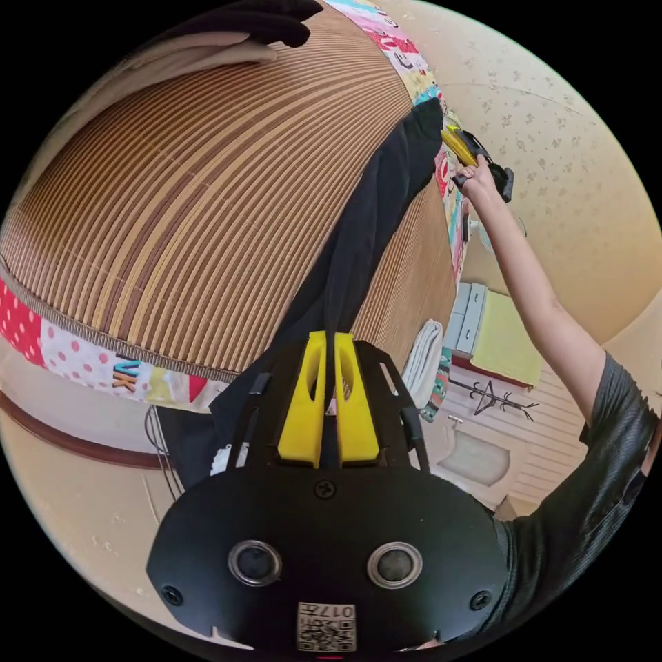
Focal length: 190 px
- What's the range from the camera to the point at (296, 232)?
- 26.8 cm.
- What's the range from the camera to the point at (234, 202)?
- 19.3 cm.
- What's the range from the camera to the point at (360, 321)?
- 44.8 cm.
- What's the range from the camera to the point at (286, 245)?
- 26.7 cm.
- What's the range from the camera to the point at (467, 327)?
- 223.6 cm.
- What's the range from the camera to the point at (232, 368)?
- 26.2 cm.
